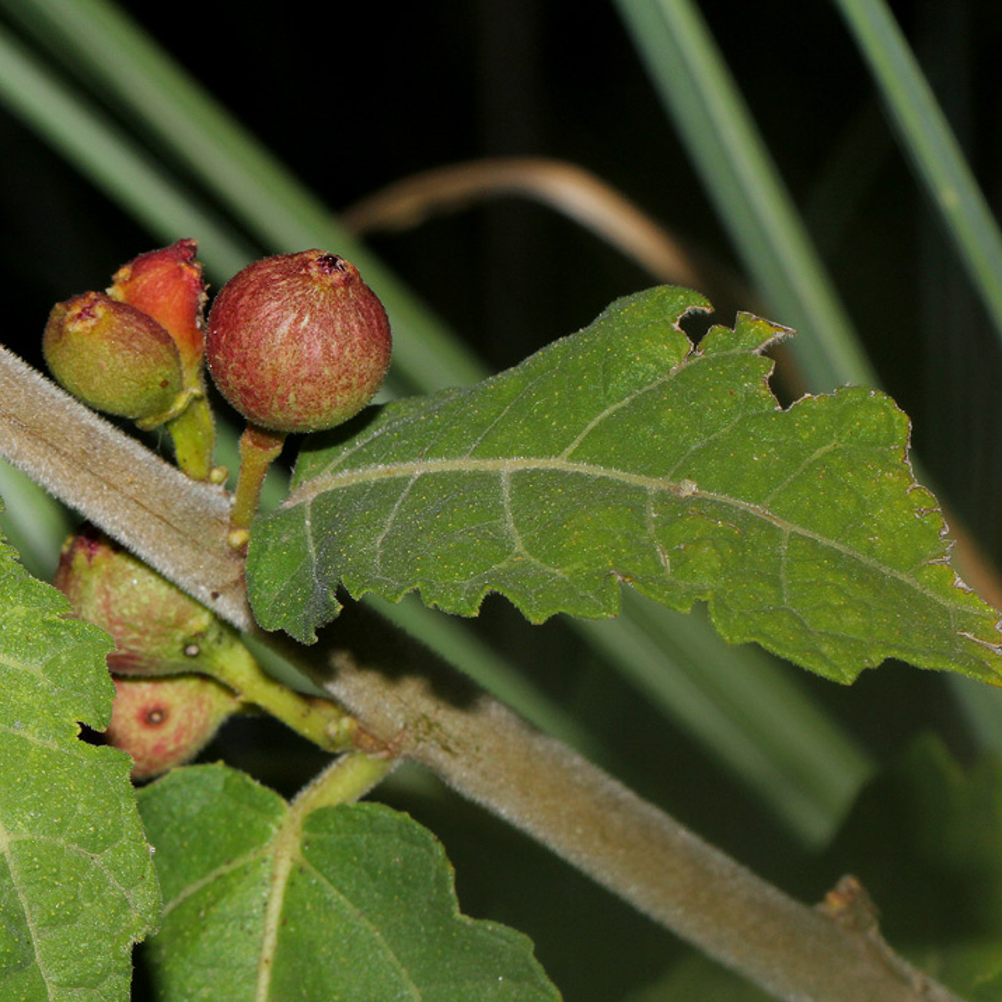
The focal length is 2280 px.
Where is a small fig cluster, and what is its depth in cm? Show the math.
Pixel: (243, 342)
Endpoints: (45, 352), (388, 355)
Size in the image = sqrt((388 - 45)^2 + (355 - 352)^2) = 343 px
True size: about 2.8 cm
Distance from the camera = focal length * true size / size in the image = 2280 * 2.8 / 343 = 18.6 cm
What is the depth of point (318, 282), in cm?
18.2
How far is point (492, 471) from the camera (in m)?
0.185
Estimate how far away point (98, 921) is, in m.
0.174
